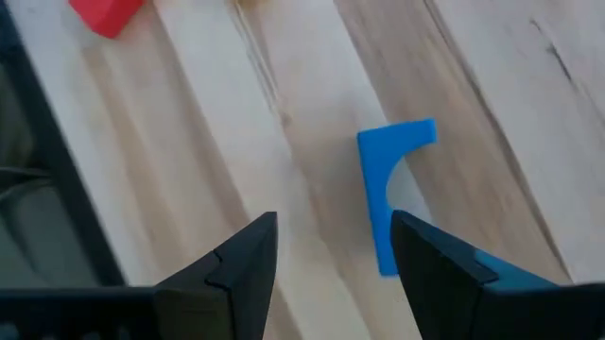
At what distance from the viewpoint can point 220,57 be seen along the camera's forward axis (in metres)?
0.167

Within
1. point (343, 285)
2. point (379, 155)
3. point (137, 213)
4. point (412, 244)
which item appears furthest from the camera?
point (137, 213)

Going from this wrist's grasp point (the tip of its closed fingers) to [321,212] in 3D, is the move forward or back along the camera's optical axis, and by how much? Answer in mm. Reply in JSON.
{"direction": "forward", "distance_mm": 53}

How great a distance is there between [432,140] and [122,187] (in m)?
0.179

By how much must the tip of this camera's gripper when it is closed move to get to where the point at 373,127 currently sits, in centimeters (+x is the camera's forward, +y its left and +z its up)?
(4.3, -2.2, 4.0)

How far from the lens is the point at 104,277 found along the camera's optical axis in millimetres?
196

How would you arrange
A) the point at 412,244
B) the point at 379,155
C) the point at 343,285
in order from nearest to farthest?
the point at 412,244
the point at 379,155
the point at 343,285

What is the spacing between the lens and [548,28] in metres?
0.132

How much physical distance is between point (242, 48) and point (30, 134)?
0.518ft

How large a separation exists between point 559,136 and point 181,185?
0.193 m

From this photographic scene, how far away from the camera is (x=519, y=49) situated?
0.136 m

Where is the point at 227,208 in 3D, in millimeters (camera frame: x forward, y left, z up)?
(174, 46, -21)

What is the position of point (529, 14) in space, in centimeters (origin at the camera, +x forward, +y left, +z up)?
(13.3, -9.7, 6.9)

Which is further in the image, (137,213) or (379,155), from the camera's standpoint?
(137,213)

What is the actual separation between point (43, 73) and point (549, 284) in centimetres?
26.9

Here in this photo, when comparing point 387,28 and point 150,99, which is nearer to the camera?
point 387,28

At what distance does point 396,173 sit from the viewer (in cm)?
15.2

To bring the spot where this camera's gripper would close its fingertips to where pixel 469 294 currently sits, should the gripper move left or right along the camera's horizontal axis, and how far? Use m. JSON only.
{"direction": "right", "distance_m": 0.022}

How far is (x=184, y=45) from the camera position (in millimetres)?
171

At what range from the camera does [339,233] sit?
161 millimetres

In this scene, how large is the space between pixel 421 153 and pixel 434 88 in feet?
0.103

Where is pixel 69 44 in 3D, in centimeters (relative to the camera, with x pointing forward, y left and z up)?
(18.8, 14.8, 7.8)

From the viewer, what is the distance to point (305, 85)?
15.8cm

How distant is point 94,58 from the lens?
18.5 cm

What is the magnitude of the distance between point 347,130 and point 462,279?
0.333ft

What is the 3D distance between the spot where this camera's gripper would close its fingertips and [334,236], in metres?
0.055

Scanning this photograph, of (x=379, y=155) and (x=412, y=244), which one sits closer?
(x=412, y=244)
